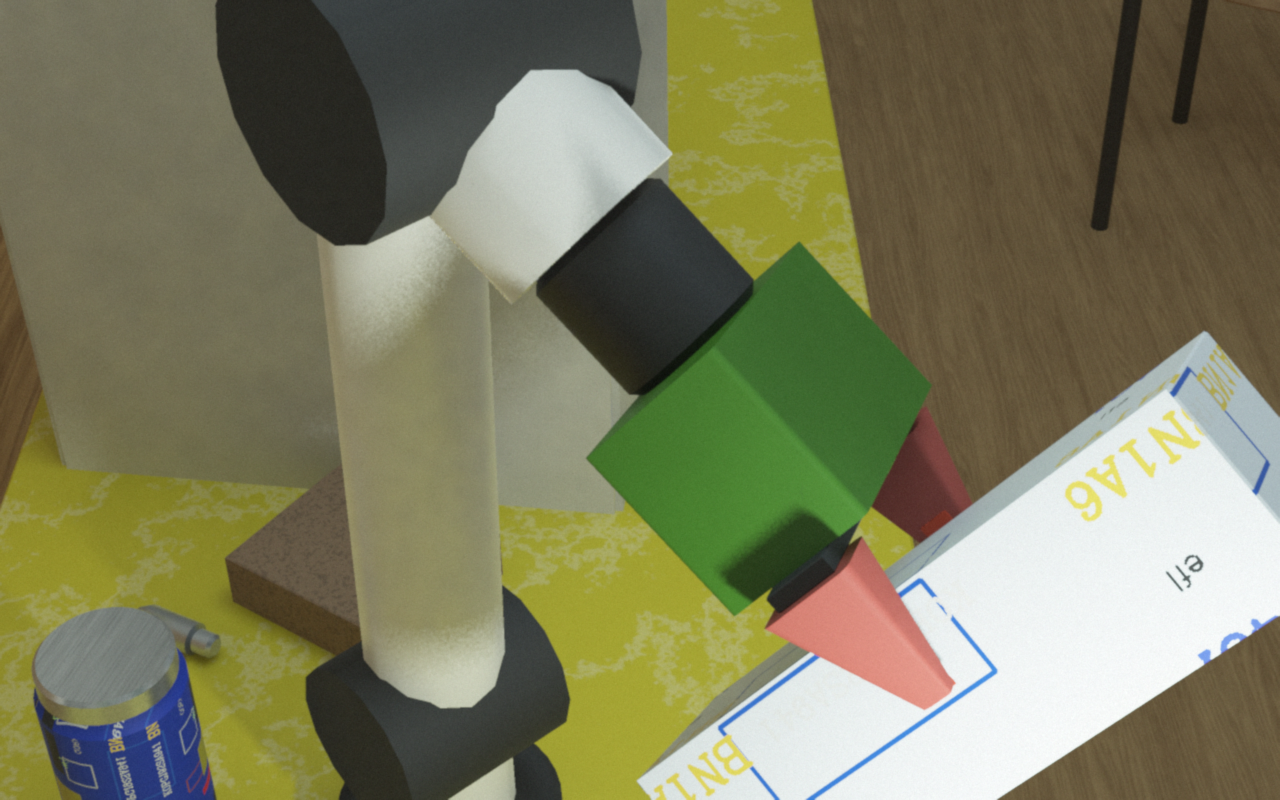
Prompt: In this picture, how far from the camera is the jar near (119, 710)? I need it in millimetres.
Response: ~890 mm

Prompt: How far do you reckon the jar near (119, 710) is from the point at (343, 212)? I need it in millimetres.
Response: ~403 mm

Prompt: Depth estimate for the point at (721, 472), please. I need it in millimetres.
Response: ~549 mm

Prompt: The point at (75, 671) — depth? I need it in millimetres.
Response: ~902 mm

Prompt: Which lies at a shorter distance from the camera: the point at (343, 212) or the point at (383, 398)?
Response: the point at (343, 212)

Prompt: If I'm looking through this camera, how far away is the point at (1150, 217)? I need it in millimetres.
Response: ~3164 mm

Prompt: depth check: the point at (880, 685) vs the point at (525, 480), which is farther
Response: the point at (525, 480)

